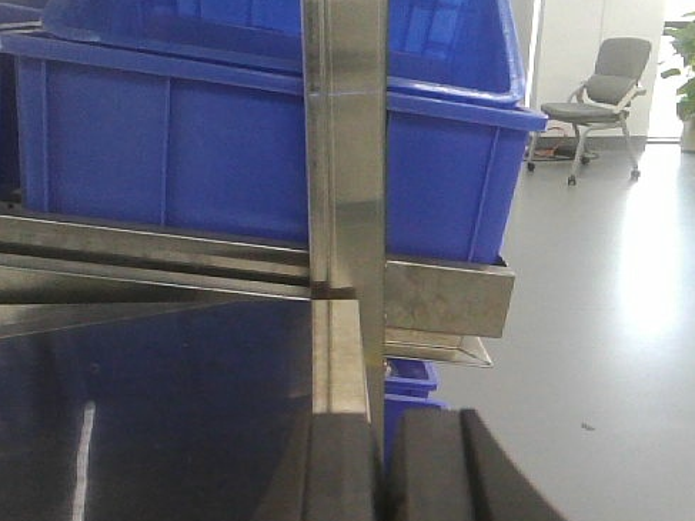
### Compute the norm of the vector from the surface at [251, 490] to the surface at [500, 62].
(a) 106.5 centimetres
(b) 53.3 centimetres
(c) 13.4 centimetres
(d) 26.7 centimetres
(b)

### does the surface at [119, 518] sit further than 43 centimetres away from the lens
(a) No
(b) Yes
(a)

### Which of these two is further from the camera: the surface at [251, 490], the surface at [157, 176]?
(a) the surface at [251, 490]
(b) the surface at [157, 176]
(b)

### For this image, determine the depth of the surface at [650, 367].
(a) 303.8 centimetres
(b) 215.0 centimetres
(b)

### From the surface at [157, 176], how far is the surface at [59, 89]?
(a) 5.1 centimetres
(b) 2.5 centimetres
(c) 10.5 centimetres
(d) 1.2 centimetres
(c)

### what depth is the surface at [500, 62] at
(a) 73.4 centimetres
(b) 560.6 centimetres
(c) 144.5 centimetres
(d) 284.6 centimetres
(a)

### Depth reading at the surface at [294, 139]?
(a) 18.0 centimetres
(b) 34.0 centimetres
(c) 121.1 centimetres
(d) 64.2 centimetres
(d)

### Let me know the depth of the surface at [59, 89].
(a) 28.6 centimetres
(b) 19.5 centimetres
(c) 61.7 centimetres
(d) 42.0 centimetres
(c)

